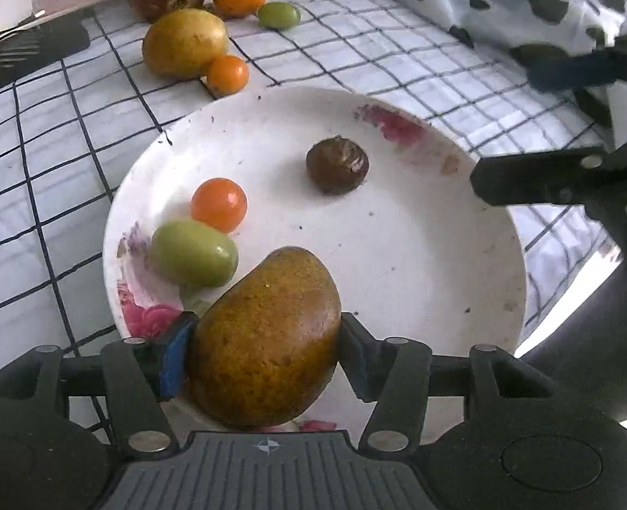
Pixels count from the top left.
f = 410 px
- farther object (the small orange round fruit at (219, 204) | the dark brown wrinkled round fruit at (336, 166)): The dark brown wrinkled round fruit
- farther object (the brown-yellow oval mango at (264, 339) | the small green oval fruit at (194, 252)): The small green oval fruit
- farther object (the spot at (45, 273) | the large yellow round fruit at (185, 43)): The large yellow round fruit at (185, 43)
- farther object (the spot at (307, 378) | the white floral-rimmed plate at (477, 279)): The white floral-rimmed plate at (477, 279)
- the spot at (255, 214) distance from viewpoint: 21.0 centimetres
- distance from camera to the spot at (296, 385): 12.2 centimetres
